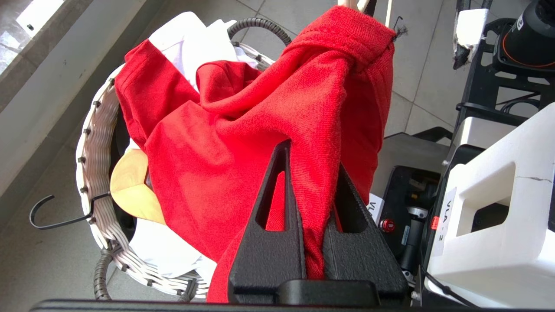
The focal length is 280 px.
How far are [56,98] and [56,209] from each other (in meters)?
0.25

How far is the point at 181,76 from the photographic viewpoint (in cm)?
40.0

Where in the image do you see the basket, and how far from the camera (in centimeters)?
[93, 143], 39.1 centimeters

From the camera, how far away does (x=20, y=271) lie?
0.60 metres

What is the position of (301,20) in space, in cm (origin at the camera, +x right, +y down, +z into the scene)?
(7.8, -46.1, 92.0)

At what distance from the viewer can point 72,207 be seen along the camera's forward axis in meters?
0.65

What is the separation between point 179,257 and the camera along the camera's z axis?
38.5 cm

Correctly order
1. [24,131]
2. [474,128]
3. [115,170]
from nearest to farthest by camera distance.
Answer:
[115,170] → [474,128] → [24,131]

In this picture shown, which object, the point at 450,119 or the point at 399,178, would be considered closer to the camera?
the point at 399,178

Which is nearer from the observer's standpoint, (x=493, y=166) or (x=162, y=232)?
(x=493, y=166)

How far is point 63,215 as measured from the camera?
0.64 metres

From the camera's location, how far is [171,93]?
38.2 cm

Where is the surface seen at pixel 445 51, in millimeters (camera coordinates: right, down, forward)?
(657, -426, 1089)

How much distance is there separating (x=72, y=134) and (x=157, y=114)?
466 millimetres

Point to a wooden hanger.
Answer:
(129, 190)

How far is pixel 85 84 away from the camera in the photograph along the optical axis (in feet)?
2.13

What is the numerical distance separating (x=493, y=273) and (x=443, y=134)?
538 mm

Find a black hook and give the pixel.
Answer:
[63, 223]

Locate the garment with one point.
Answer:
(243, 143)

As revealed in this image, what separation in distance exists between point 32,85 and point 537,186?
27.59 inches

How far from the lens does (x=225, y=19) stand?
84.7cm
